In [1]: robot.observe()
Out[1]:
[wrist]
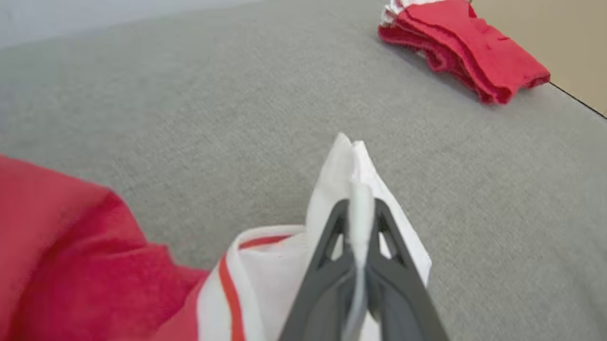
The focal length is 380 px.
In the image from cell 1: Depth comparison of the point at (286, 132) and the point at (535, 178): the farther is the point at (535, 178).
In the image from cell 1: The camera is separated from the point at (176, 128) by 24.1 cm.
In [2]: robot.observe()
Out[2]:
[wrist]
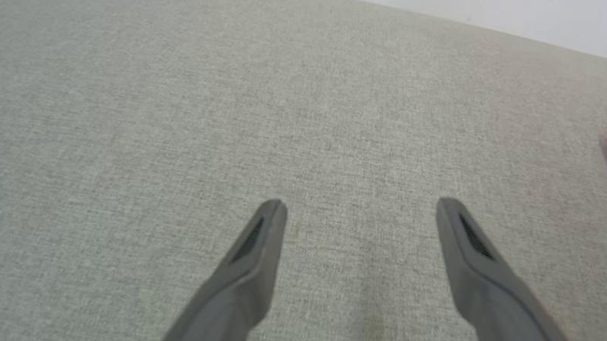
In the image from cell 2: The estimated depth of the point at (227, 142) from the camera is 19.3 cm.
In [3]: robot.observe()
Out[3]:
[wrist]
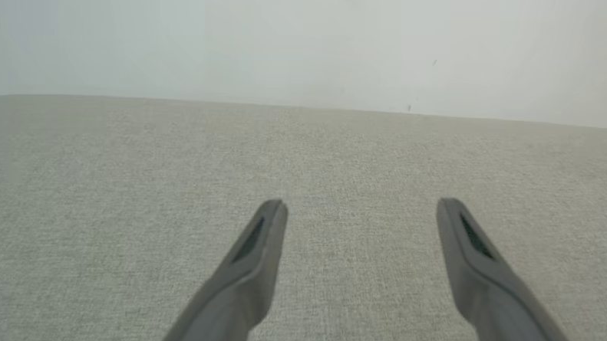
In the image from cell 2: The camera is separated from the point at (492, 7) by 60.1 cm.
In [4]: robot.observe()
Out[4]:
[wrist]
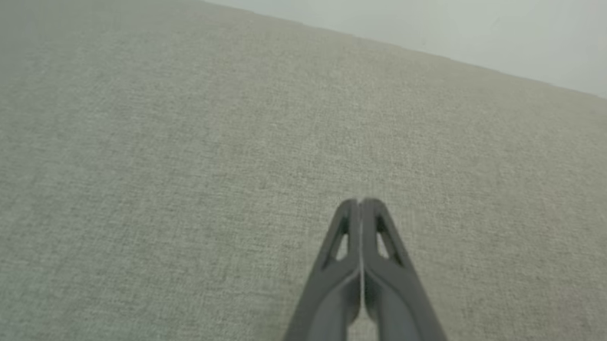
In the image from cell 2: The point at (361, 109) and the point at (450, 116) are 5.5 cm apart.
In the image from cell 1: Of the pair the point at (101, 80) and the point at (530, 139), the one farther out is the point at (530, 139).
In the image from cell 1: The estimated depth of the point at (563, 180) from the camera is 30.9 cm.
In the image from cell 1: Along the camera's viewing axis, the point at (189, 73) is 29.0 cm out.
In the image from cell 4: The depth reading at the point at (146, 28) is 31.5 cm.
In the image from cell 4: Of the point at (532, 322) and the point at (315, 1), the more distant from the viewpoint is the point at (315, 1).
